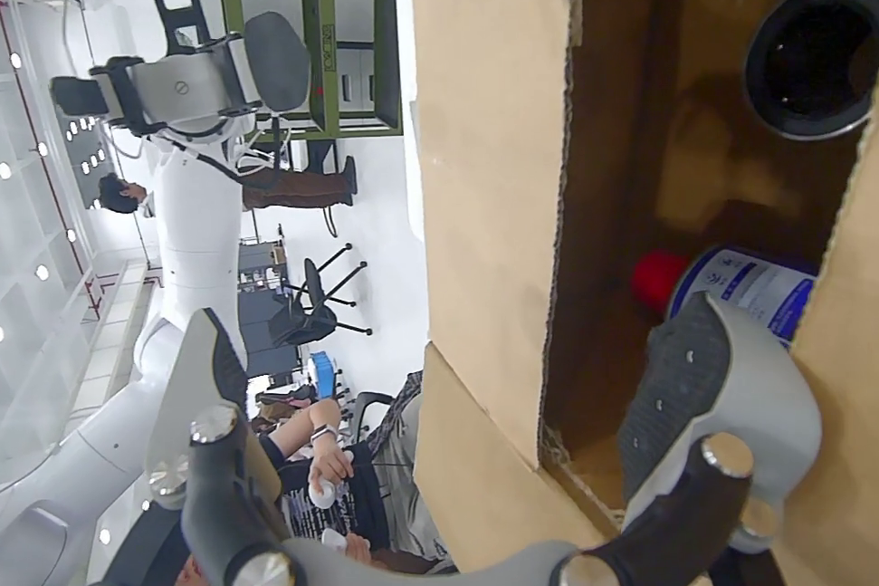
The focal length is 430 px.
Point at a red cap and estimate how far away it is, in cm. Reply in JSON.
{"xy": [656, 276], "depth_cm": 23.9}
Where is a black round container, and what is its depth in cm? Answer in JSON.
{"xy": [819, 58], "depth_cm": 16.4}
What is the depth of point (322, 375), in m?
4.396
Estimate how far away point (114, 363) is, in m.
5.385
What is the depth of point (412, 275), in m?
2.458
